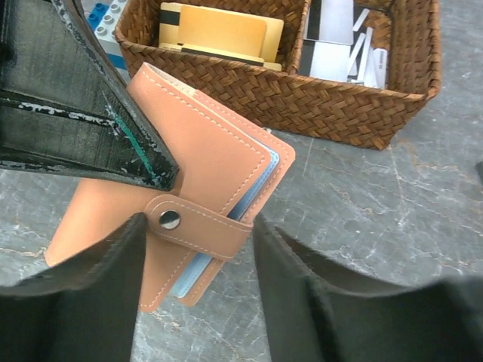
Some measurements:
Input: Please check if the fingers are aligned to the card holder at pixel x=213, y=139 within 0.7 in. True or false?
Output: false
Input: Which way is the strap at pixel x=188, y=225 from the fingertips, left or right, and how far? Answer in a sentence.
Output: The TCP must translate sideways to align with the strap at pixel x=188, y=225, by 0.2 in to the left.
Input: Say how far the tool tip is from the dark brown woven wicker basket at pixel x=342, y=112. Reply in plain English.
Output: Straight-line range from the fingertips to the dark brown woven wicker basket at pixel x=342, y=112: 7.3 in.
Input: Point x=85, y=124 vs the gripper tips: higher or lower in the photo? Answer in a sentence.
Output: Point x=85, y=124 is higher in the photo.
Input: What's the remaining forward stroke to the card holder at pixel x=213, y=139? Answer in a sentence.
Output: The along-axis distance from the fingertips to the card holder at pixel x=213, y=139 works out to 0.8 in.
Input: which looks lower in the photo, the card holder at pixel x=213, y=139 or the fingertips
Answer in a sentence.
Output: The fingertips are lower in the photo.
